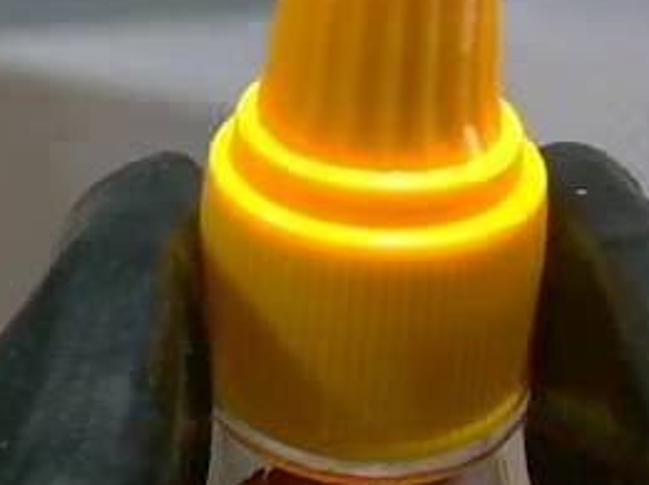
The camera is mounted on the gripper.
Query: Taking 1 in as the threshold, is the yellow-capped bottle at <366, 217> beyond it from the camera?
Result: Yes.
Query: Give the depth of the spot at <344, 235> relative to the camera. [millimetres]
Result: ~72 mm.
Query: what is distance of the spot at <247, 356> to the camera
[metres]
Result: ~0.080 m.
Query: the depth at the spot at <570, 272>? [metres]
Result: ~0.080 m.
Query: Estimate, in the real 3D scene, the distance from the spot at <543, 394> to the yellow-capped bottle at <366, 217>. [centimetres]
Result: ~2.6 cm.
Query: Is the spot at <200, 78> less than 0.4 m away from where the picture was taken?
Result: Yes.
